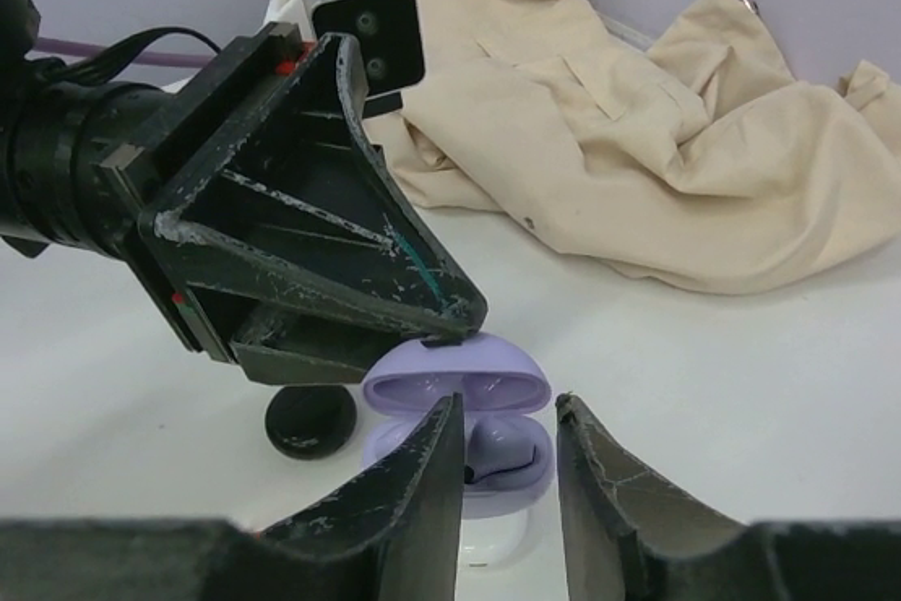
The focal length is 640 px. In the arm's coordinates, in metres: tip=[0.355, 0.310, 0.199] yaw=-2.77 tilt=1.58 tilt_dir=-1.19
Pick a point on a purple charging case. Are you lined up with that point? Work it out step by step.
Purple charging case: pixel (510, 455)
Going straight down, the gripper lands at: (510, 424)
Gap right in the picture: about 0.000 m
Gap up in the picture: about -0.008 m
Picture right, in the arm's axes = (cos(yaw), sin(yaw)) = (cos(-2.77), sin(-2.77)) = (-0.932, -0.363)
Picture up, in the arm's axes = (-sin(yaw), cos(yaw)) = (0.363, -0.932)
Move = gap right * picture right + gap up * picture up = 0.000 * (-0.932, -0.363) + (-0.008) * (0.363, -0.932) = (-0.003, 0.007) m
Goal = tip + move = (0.355, 0.310) + (-0.003, 0.007) = (0.352, 0.317) m
Distance to move = sqrt((-0.003)^2 + 0.007^2) = 0.008 m
Lined up (within 0.02 m)? 0.008 < 0.02, so yes
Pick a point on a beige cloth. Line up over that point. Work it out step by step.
Beige cloth: pixel (684, 163)
Going straight down, the gripper lands at: (510, 424)
Gap right in the picture: about 0.119 m
Gap up in the picture: about 0.283 m
Picture right, in the arm's axes = (cos(yaw), sin(yaw)) = (cos(-2.77), sin(-2.77)) = (-0.932, -0.363)
Picture up, in the arm's axes = (-sin(yaw), cos(yaw)) = (0.363, -0.932)
Move = gap right * picture right + gap up * picture up = 0.119 * (-0.932, -0.363) + 0.283 * (0.363, -0.932) = (-0.008, -0.307) m
Goal = tip + move = (0.355, 0.310) + (-0.008, -0.307) = (0.347, 0.003) m
Distance to move = sqrt((-0.008)^2 + (-0.307)^2) = 0.307 m
Already lined up (within 0.02 m)? 0.307 >= 0.02, so no
